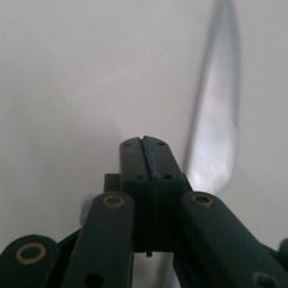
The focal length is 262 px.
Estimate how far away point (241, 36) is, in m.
0.134
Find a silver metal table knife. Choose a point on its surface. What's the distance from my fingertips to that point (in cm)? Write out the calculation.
Where the fingertips would meet: at (137, 158), depth ≈ 11.2 cm
Silver metal table knife: at (216, 120), depth ≈ 13.1 cm
Forward = object depth − fingertip depth = 13.1 − 11.2 = 1.9 cm
Right of the fingertips ≈ 4.1 cm
Down from the fingertips ≈ -1.8 cm
Straight-line distance = √(forward² + right² + down²) = √(1.9² + 4.1² + (-1.8)²) = 4.9 cm
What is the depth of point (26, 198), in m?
0.137
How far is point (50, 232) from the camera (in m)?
0.134
